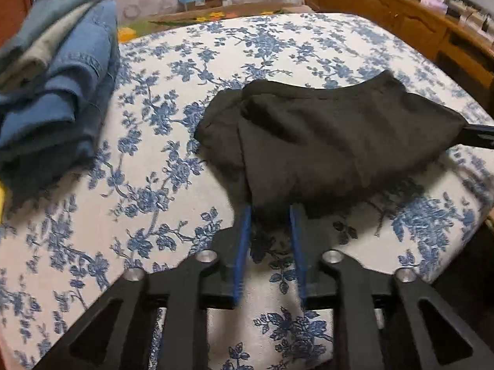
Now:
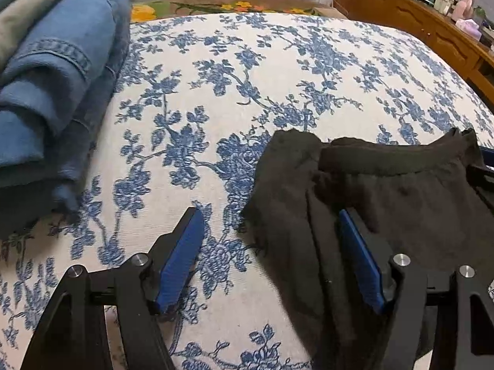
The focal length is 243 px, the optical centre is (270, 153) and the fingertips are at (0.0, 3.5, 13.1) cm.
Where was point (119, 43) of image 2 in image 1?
[113, 57]
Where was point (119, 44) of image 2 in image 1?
[113, 58]
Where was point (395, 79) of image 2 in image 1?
[328, 52]
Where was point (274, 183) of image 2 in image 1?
[213, 119]
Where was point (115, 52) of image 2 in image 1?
[111, 63]
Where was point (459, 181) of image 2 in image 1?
[372, 105]
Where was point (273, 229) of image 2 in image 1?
[214, 147]
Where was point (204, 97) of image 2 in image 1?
[175, 84]
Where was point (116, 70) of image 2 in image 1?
[113, 76]
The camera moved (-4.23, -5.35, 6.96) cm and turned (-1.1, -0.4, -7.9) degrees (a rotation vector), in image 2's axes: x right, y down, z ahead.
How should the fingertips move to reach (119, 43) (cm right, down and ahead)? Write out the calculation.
Same point in image 1: (113, 57)
Lens distortion: too large to triangulate
Depth: about 16.8 cm
Right of the camera: about -13.5 cm
Down from the camera: about -9.7 cm
From the fingertips = (right, down, depth) - fingertips = (-13.5, -9.7, 16.8) - (0.0, 3.5, 13.1) = (-13.5, -13.2, 3.7) cm
Between the fingers? no
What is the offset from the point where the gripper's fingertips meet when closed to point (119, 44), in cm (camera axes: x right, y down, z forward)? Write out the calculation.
Same point in image 1: (113, 58)
Lens distortion: too large to triangulate
Depth: about 17.0 cm
Right of the camera: about -13.6 cm
Down from the camera: about -9.7 cm
From the fingertips = (right, down, depth) - fingertips = (-13.6, -9.7, 17.0) - (0.0, 3.5, 13.1) = (-13.6, -13.2, 3.9) cm
Between the fingers? no
